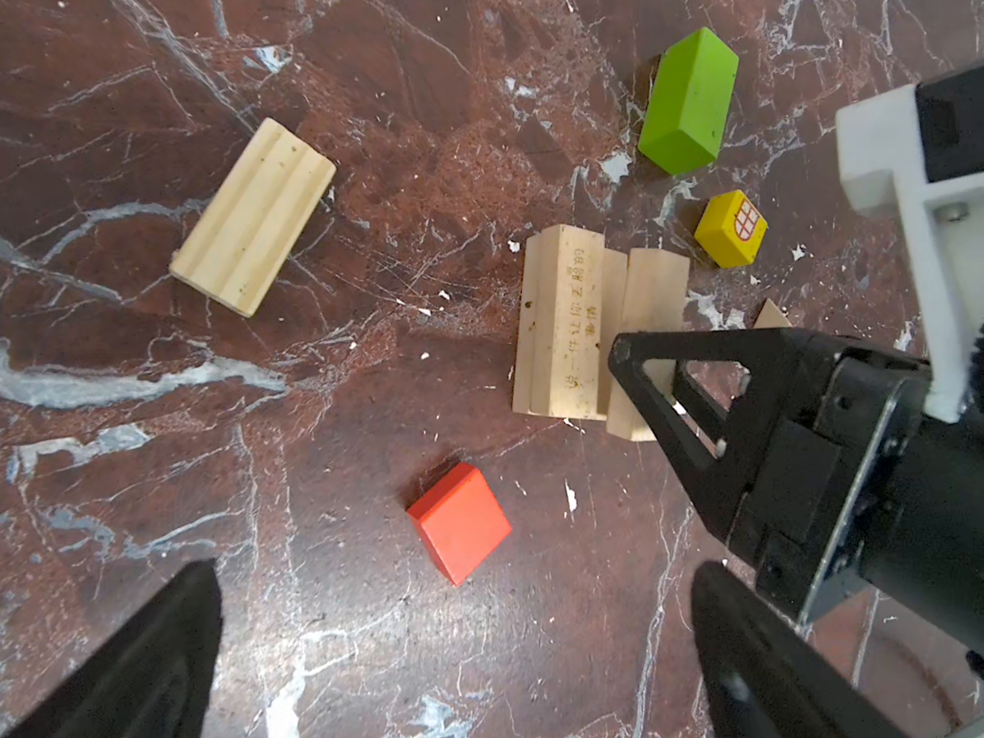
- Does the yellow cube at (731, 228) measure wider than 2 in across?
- no
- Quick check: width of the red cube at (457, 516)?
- 1.3 in
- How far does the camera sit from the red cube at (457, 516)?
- 8.2 in
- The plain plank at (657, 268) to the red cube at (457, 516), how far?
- 5.2 in
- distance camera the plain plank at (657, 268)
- 9.4 in
